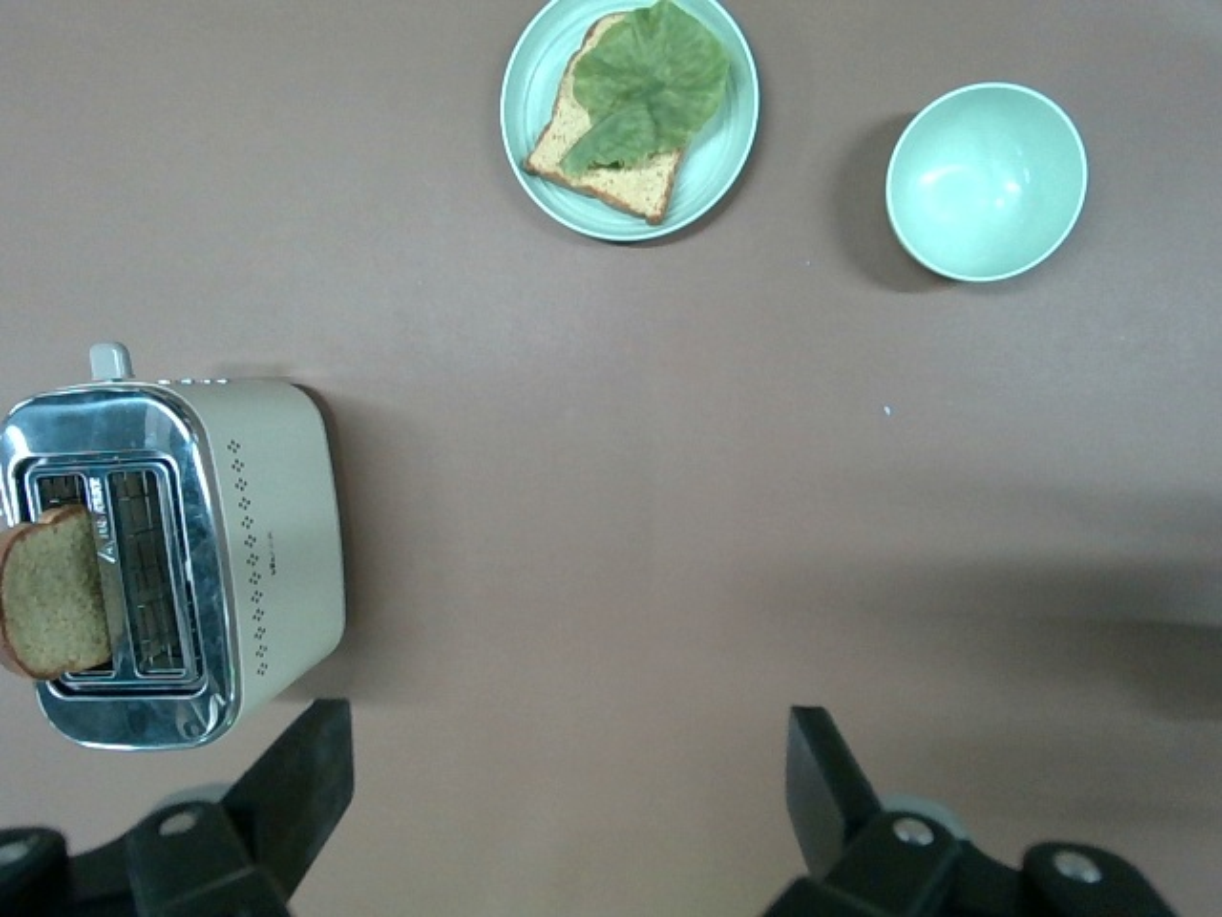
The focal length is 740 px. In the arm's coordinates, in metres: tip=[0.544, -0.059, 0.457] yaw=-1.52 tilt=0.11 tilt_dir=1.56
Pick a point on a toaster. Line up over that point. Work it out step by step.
Toaster: at (201, 476)
Where the gripper would land: (665, 495)
Error right in the picture ≈ -0.294 m
Error up in the picture ≈ 0.036 m
Picture right, in the arm's axes = (cos(yaw), sin(yaw)) = (cos(-1.52), sin(-1.52)) = (0.051, -0.999)
Picture up, in the arm's axes = (-sin(yaw), cos(yaw)) = (0.999, 0.051)
Move = error right × picture right + error up × picture up = -0.294 × (0.051, -0.999) + 0.036 × (0.999, 0.051) = (0.021, 0.296) m
Goal = tip + move = (0.544, -0.059) + (0.021, 0.296) = (0.565, 0.237) m
Length of the move = √(0.021² + 0.296²) = 0.297 m
Lined up already (within 0.02 m)? 0.297 ≥ 0.02, so no
